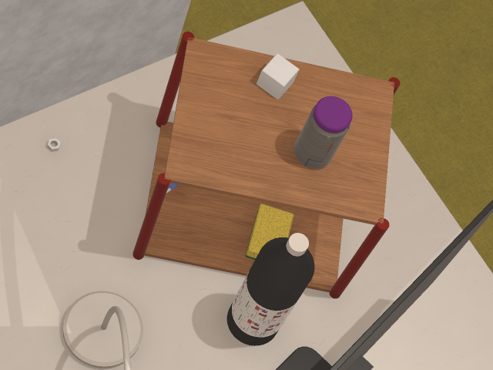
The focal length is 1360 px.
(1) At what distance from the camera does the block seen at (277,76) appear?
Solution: 2.1 m.
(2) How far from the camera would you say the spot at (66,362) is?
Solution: 2.1 m.
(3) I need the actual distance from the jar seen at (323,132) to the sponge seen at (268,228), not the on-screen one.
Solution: 0.3 m.
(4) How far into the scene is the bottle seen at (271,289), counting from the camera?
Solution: 2.0 m.
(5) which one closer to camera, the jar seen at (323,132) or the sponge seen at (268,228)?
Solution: The jar.
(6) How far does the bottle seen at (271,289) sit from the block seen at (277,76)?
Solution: 0.3 m.
